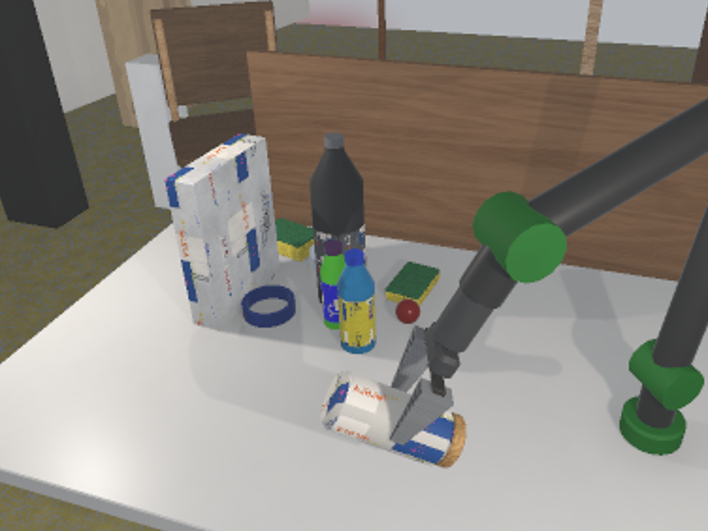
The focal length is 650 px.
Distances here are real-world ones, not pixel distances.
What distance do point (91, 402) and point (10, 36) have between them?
72.85 inches

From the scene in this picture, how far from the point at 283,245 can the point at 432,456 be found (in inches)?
26.70

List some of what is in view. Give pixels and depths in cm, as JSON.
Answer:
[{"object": "bottle", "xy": [336, 202], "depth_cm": 103.6}, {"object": "sponge", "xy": [413, 283], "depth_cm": 117.1}, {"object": "jar", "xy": [381, 417], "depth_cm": 68.5}]

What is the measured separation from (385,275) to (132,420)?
507 millimetres

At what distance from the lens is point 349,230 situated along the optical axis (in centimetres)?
106.9

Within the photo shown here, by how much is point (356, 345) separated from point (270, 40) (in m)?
1.638

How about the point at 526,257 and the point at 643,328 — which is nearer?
the point at 526,257

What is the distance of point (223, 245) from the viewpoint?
1.074m

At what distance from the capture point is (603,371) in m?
0.993

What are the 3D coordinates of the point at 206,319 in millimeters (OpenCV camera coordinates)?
(-248, 89, 1118)

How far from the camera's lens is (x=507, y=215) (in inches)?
22.94

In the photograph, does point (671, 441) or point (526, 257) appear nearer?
point (526, 257)

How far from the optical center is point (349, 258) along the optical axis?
3.200 feet

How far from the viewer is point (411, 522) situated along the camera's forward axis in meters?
0.796

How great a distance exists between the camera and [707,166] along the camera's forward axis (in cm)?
139.2

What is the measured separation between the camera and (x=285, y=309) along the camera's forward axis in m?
1.123

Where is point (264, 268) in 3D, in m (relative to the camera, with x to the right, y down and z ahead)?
(-0.164, 0.004, 1.211)
